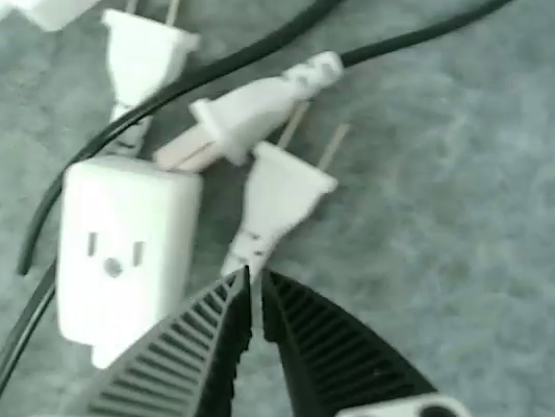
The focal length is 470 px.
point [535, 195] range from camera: 0.139 m
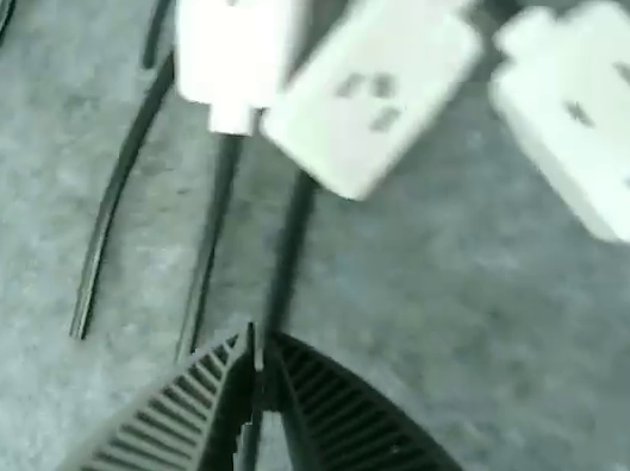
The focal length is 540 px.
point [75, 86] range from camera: 0.153 m
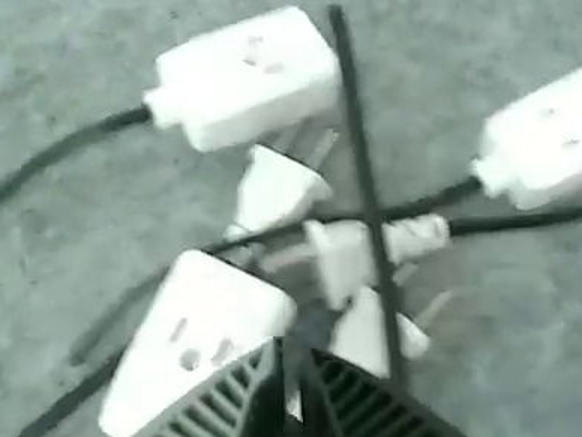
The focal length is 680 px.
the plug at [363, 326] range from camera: 0.148 m
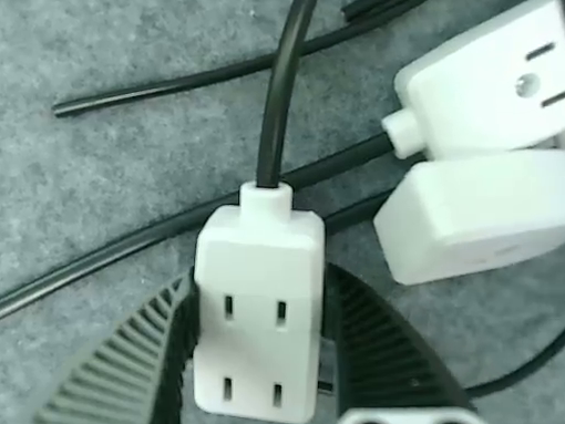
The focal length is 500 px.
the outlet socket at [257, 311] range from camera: 0.112 m
